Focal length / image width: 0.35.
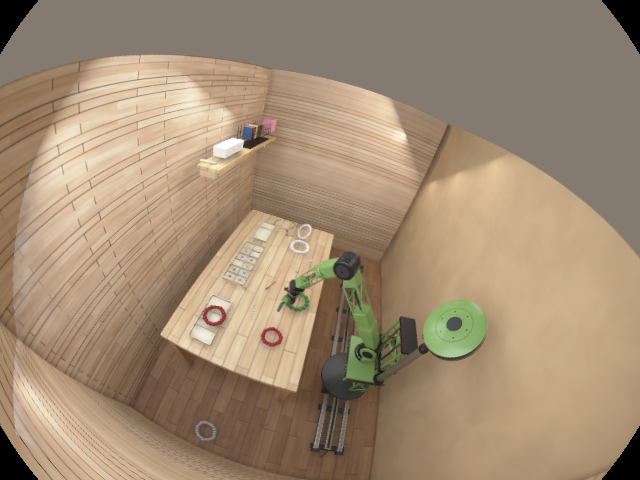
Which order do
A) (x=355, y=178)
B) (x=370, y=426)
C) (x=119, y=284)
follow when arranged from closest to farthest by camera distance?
(x=119, y=284) < (x=370, y=426) < (x=355, y=178)

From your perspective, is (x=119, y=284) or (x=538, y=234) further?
(x=119, y=284)

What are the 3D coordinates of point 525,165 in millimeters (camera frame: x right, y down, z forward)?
(1326, -481, 945)

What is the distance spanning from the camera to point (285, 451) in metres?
1.31

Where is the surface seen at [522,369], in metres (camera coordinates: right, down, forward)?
(0.978, 0.626, 0.623)

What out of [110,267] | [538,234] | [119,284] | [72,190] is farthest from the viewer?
[119,284]

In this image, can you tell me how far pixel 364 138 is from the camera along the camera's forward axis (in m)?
2.55

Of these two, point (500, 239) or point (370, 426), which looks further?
point (370, 426)

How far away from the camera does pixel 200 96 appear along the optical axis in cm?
128.8

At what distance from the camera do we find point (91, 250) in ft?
2.54

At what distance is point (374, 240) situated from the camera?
342.1 cm

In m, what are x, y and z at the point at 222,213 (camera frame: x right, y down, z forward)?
(-1.177, -0.320, 2.503)

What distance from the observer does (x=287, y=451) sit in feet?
4.30

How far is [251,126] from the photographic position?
1930mm

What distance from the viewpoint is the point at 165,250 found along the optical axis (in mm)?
1559

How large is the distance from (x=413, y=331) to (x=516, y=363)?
27.97 inches

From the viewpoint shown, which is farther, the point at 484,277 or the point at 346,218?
the point at 346,218

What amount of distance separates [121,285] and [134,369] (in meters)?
0.88

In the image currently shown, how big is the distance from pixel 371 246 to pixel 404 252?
0.79 meters

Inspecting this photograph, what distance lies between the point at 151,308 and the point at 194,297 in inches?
19.12

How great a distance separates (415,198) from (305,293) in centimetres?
206.1

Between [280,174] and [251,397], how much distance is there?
109.22 inches

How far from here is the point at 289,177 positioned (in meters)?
3.05
